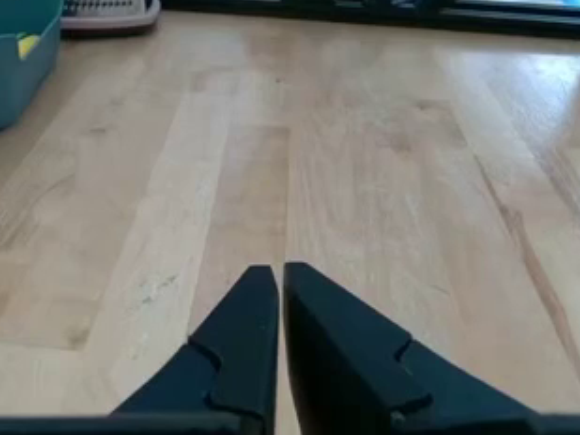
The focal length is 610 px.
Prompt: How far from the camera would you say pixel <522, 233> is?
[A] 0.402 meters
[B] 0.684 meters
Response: A

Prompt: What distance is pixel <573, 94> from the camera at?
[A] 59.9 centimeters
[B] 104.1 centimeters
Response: A

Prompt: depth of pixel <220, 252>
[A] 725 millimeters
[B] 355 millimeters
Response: B

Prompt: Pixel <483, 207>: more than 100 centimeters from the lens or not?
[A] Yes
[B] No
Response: B

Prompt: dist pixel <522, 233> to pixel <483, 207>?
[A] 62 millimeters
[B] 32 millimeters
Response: B

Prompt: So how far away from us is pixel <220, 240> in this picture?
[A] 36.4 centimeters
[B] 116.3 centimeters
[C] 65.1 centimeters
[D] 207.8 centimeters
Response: A

